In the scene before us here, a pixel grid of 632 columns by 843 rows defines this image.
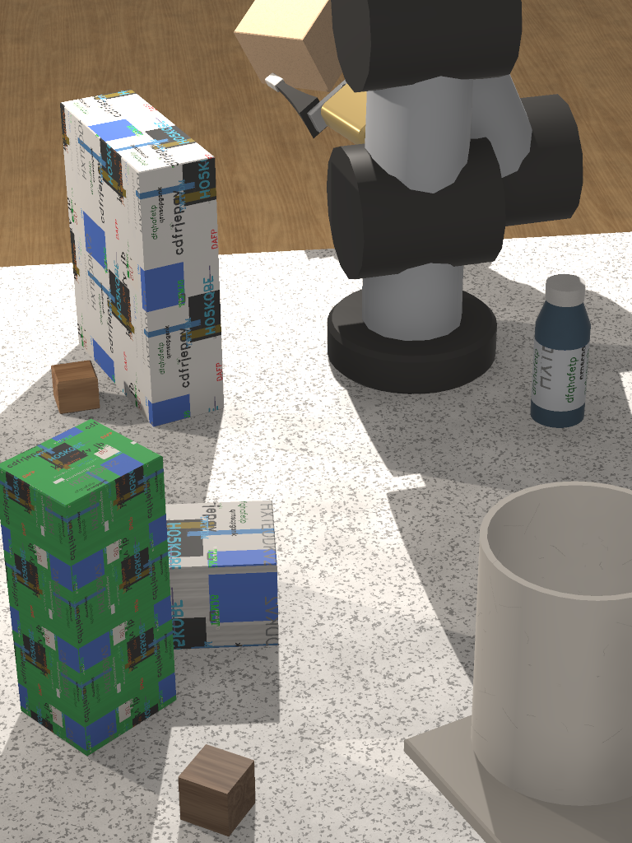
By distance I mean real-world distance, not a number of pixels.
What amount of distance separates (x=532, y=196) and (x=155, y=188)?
0.345m

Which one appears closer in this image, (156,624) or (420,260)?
(156,624)

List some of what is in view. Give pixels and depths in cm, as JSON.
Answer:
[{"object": "box", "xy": [88, 583], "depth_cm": 111.7}]

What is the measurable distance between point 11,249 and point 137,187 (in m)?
2.126

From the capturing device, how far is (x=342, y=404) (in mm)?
1536

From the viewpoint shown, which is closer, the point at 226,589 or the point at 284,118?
the point at 226,589

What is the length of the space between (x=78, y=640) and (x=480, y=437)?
464 mm

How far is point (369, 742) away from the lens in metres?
1.182

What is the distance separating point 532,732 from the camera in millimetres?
758

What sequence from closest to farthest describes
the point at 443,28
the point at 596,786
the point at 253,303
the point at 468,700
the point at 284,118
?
the point at 596,786 < the point at 468,700 < the point at 443,28 < the point at 253,303 < the point at 284,118

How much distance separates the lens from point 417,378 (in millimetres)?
1538

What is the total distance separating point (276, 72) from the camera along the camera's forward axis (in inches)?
71.89

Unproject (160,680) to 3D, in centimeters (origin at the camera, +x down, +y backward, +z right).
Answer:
(16.1, -119.9, -9.6)

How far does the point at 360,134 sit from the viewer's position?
1692 mm

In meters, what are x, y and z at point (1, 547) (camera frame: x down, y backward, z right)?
(0.089, -1.367, -0.223)

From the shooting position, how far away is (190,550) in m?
1.247

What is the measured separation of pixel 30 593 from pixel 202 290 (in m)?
0.392

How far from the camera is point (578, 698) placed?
0.742 meters
